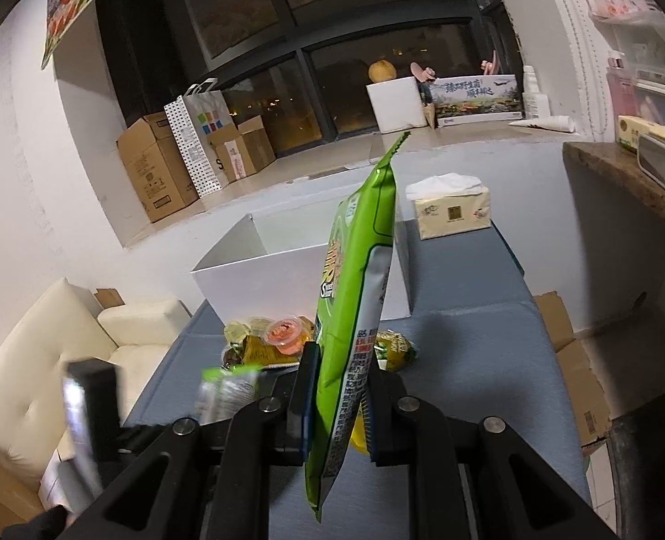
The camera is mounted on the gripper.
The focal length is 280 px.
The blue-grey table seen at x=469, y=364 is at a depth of 9.9in.
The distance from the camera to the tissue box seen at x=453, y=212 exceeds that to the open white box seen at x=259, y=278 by 3.7in.
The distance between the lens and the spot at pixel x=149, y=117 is 28.8in.
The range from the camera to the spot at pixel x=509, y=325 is 10.6in.
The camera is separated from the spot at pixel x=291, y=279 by 13.1in.
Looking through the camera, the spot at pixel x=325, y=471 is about 3.2in away.
